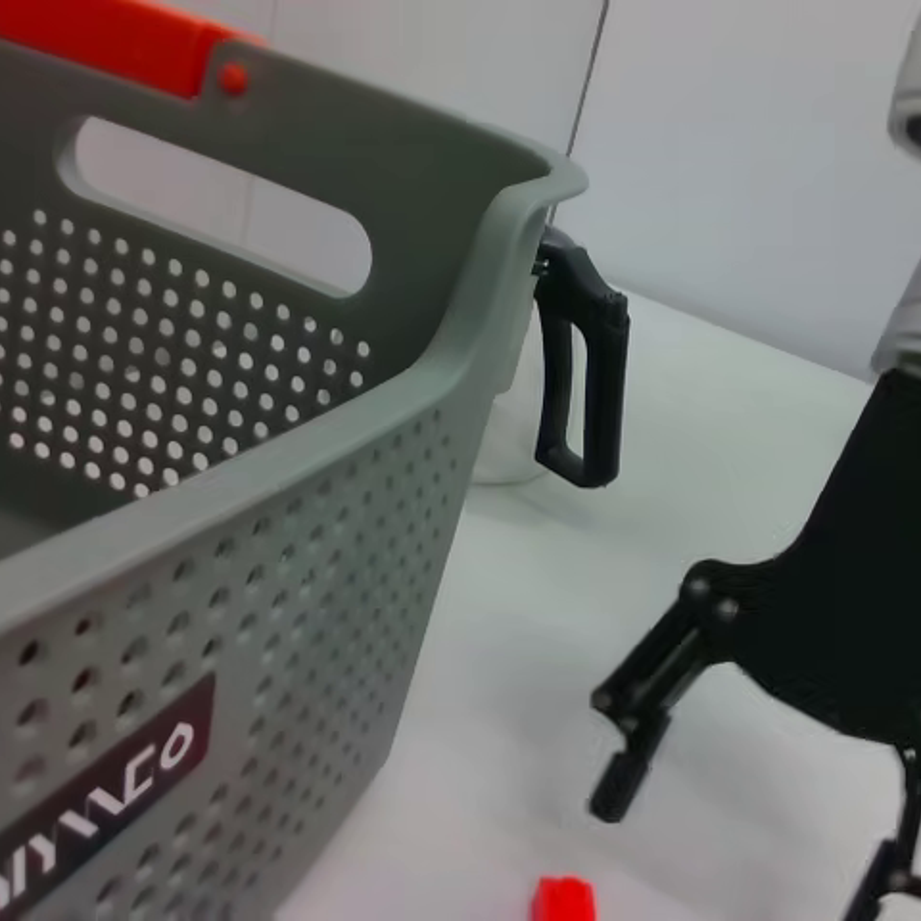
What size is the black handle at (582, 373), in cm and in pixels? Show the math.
True span ~ 10.8 cm
Opposite edges: (582, 248), (582, 486)
Span in the image = 486 - 248 = 238 px
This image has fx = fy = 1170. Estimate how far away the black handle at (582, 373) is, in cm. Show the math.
Distance = focal length * true span / span in the image = 1170 * 10.8 / 238 = 53.1 cm
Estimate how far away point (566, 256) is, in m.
0.514
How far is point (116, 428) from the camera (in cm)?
39.4
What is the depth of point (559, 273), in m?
0.515
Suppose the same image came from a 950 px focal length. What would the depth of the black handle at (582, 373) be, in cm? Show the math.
Distance = focal length * true span / span in the image = 950 * 10.8 / 238 = 43.1 cm
